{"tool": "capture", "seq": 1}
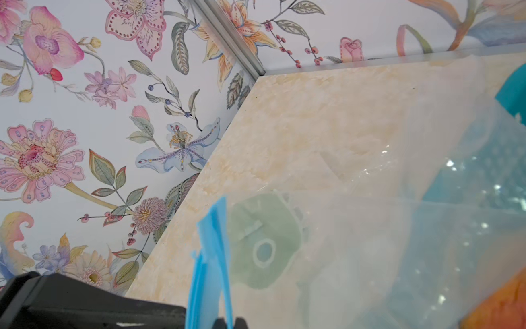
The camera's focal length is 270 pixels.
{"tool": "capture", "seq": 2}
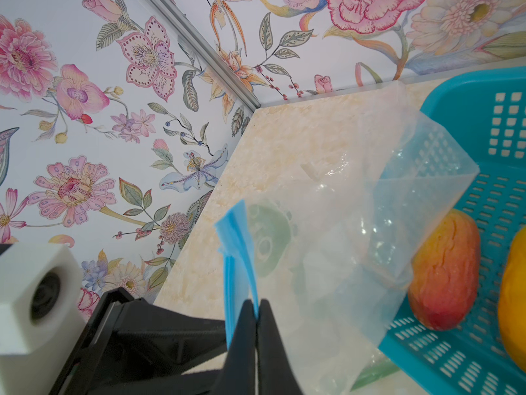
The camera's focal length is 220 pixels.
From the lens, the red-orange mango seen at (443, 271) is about 21 cm away.
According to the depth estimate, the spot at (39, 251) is 9 cm from the camera.
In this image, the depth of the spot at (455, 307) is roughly 20 cm.
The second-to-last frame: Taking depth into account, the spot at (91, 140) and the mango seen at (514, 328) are 64 cm apart.
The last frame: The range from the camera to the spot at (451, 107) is 23 cm.
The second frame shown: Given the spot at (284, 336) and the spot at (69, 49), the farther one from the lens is the spot at (69, 49).
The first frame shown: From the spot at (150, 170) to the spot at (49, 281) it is 53 cm.
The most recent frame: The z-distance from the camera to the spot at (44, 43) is 42 cm.
